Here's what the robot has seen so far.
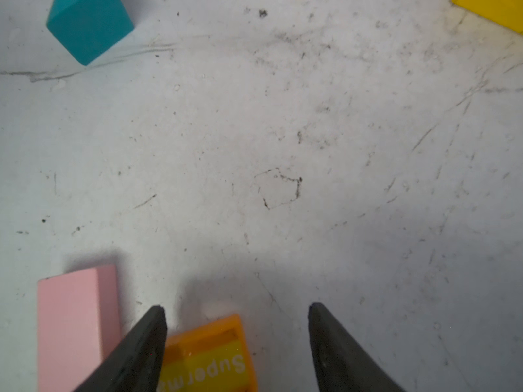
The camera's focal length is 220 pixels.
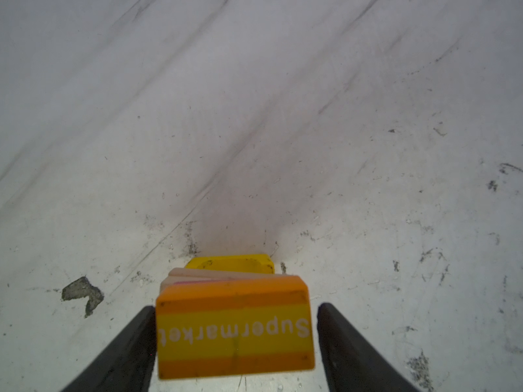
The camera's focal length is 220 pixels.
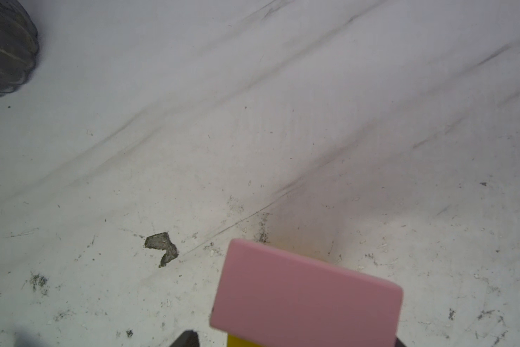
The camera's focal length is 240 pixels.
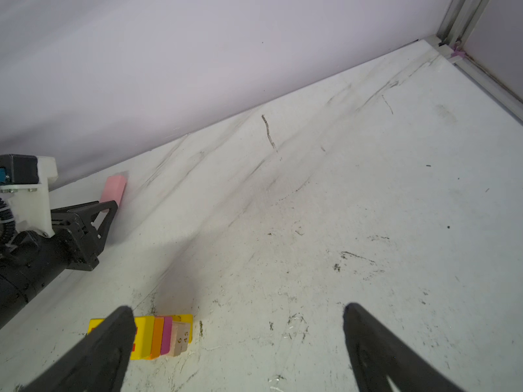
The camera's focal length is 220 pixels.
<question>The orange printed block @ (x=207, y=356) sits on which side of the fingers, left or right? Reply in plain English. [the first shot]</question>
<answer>The lateral correction needed for the orange printed block @ (x=207, y=356) is to the left.</answer>
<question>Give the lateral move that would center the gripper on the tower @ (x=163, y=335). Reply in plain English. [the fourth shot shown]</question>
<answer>The side offset from the fingertips to the tower @ (x=163, y=335) works out to 6.4 cm to the left.</answer>
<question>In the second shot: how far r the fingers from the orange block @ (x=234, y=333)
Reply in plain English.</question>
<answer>The orange block @ (x=234, y=333) lies roughly 1.3 cm from the fingertips.</answer>
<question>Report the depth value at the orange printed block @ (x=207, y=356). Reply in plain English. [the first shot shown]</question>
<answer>Along the camera's viewing axis, the orange printed block @ (x=207, y=356) is 8.9 cm out.</answer>
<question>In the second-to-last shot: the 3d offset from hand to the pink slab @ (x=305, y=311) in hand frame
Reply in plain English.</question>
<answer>Getting the fingertips onto the pink slab @ (x=305, y=311) requires moving 0.8 cm to the right, 2.3 cm up and 0.7 cm back.</answer>
